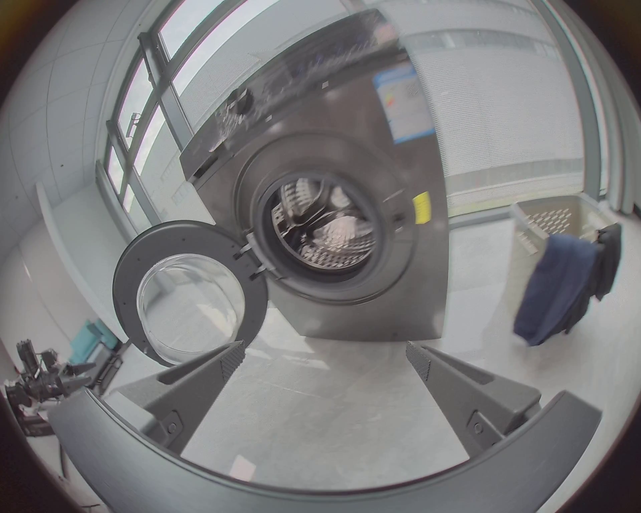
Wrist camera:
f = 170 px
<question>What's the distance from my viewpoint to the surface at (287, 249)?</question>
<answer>It's about 0.543 m away.</answer>
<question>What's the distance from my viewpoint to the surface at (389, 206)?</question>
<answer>It's about 0.307 m away.</answer>
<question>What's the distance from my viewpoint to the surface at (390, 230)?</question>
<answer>It's about 0.336 m away.</answer>
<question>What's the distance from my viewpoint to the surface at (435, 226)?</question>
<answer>It's about 0.292 m away.</answer>
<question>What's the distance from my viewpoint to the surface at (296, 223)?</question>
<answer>It's about 0.748 m away.</answer>
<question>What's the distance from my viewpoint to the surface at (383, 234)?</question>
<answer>It's about 0.346 m away.</answer>
